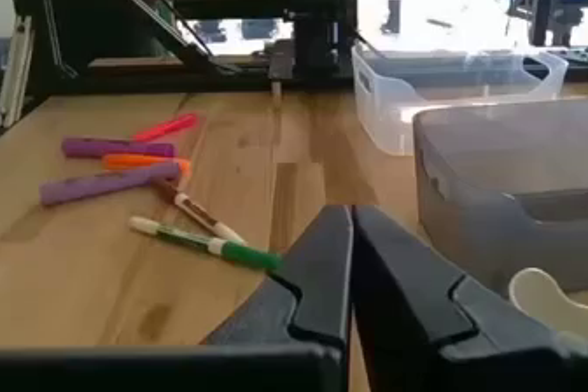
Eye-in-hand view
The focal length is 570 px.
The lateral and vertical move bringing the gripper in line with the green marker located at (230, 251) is 6.4 cm left and 17.4 cm down.
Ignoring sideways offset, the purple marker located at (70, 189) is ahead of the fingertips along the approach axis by 34.2 cm.
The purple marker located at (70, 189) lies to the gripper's left.
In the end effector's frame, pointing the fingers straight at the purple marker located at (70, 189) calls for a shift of 21.1 cm left and 16.6 cm down.
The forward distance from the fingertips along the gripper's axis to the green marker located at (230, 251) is 26.0 cm.
